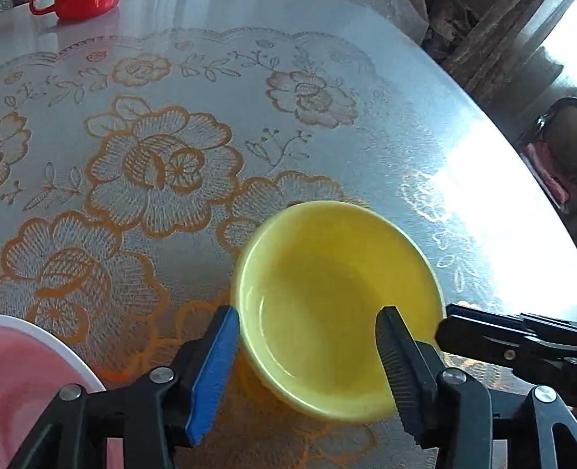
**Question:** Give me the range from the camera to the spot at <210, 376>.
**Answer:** Around 0.084 m

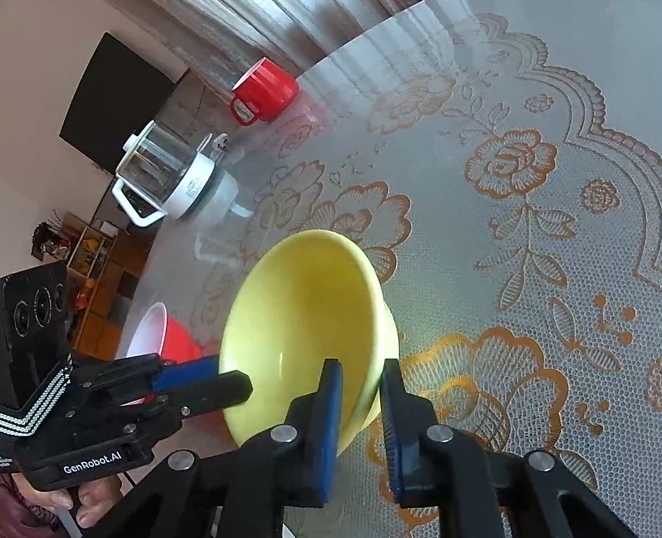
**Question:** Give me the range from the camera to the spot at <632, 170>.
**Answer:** Around 0.108 m

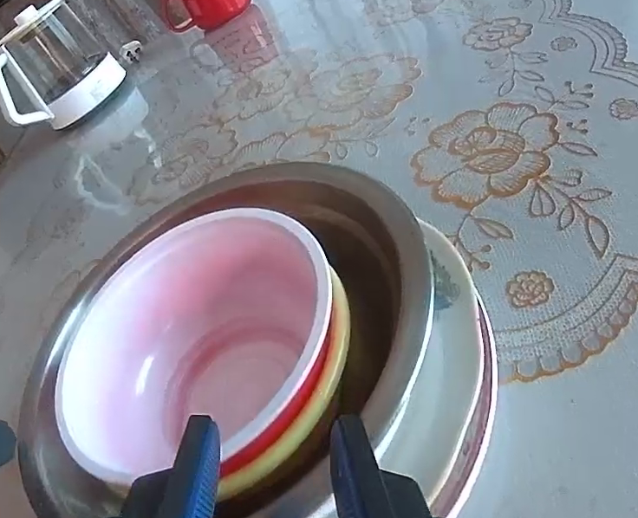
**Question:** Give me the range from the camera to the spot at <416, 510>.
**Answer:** Around 0.085 m

